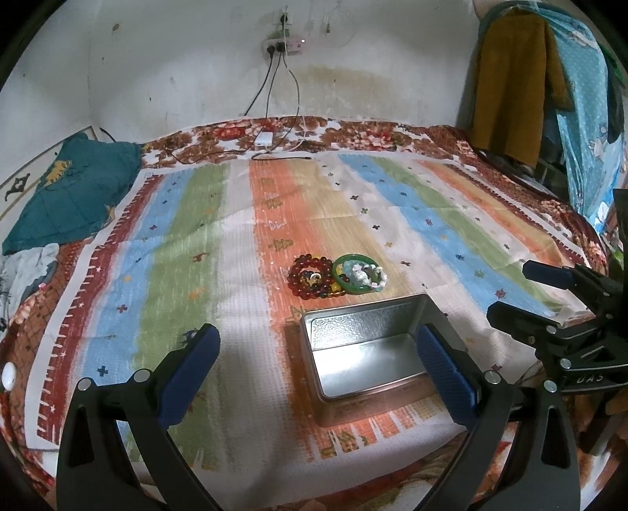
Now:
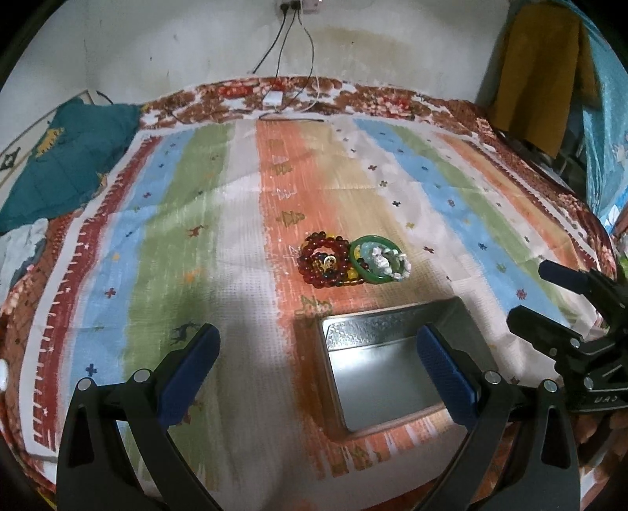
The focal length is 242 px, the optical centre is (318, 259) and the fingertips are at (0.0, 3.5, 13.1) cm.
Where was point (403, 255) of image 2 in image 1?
[379, 268]
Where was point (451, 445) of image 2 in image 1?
[436, 430]
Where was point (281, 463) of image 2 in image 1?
[273, 448]
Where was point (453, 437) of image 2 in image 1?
[437, 423]
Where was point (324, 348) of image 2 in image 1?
[307, 341]
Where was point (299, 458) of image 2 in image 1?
[289, 443]
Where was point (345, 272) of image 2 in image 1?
[329, 285]
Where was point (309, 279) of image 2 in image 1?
[297, 292]
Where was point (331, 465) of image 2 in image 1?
[320, 448]
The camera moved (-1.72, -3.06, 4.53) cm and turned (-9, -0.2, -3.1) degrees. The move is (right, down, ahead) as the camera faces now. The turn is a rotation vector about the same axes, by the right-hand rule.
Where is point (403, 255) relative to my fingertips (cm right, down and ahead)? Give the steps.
Match in image 1: (379, 268)
Lens distortion: too large to triangulate
Estimated depth ≈ 30.0 cm
Right of the camera ≈ 11.0 cm
Down from the camera ≈ -0.6 cm
Offset = (right, down, depth) - fingertips = (11.0, -0.6, 30.0) - (0.0, 3.5, 13.1) = (11.0, -4.1, 16.9) cm
Between the fingers? no
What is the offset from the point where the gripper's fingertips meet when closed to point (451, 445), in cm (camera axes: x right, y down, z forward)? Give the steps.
Match in image 1: (436, 430)
Lens distortion: too large to triangulate
Estimated depth ≈ 15.2 cm
Right of the camera ≈ 12.7 cm
Down from the camera ≈ 17.7 cm
Offset = (right, down, depth) - fingertips = (12.7, 17.7, 15.2) - (0.0, 3.5, 13.1) = (12.7, 14.2, 2.1) cm
Between the fingers? no
